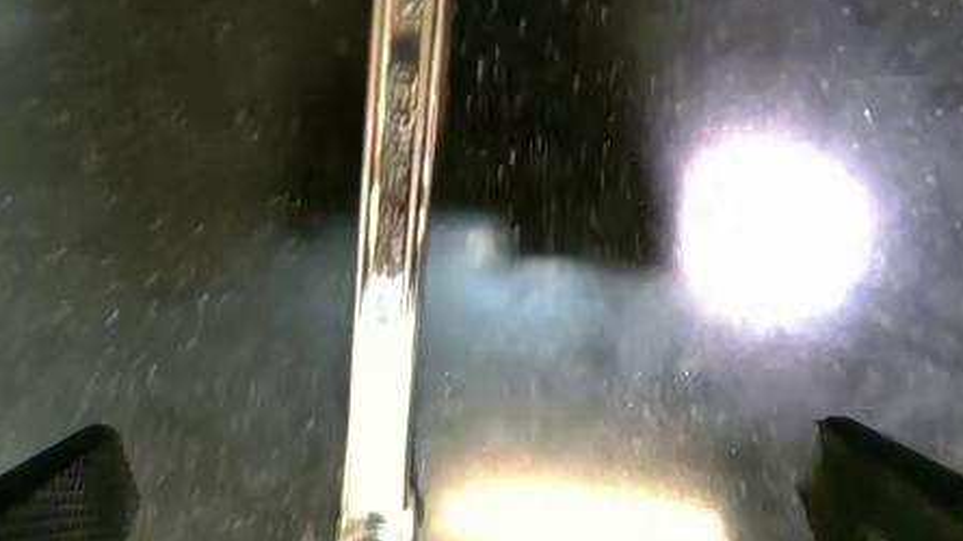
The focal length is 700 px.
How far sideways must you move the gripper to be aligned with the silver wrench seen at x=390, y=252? Left 1.4 cm
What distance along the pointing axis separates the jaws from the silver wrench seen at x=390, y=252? ~5.3 cm
